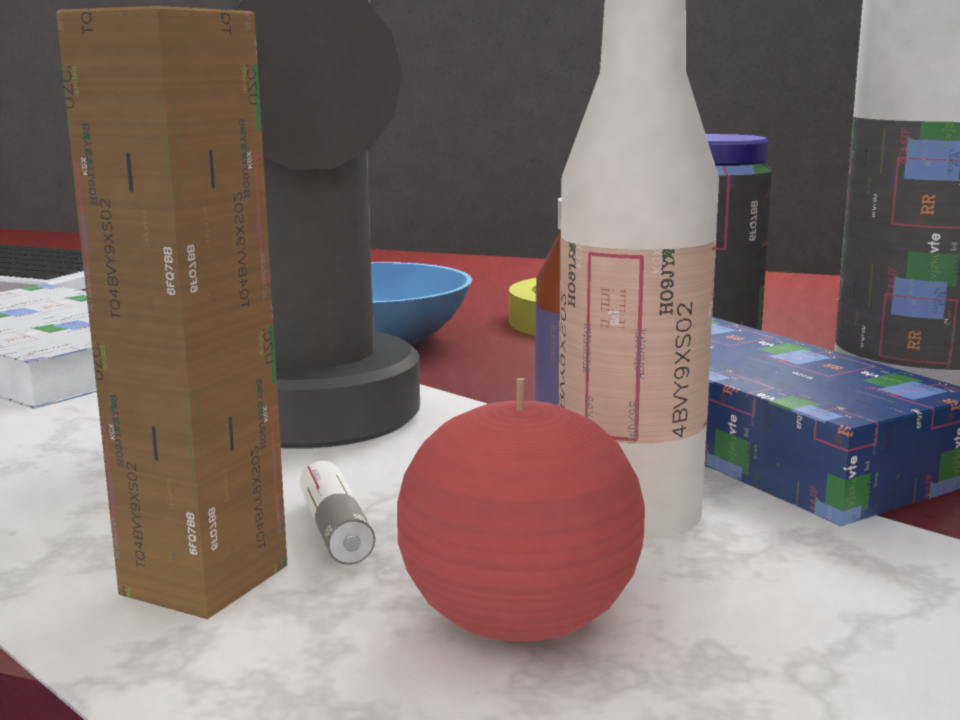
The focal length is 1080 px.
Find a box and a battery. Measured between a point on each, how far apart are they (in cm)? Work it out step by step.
Box: at (827, 426), depth: about 43.4 cm
Battery: at (337, 513), depth: about 40.9 cm
Offset across the image: about 19.5 cm
Depth offset = 43.4 - 40.9 = 2.5 cm
Straight-line distance = sqrt(offset across the image^2 + depth offset^2) = sqrt(19.5^2 + 2.5^2) = 19.7 cm
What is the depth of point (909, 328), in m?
0.516
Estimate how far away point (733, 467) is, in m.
0.485
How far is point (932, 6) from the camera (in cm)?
47.9
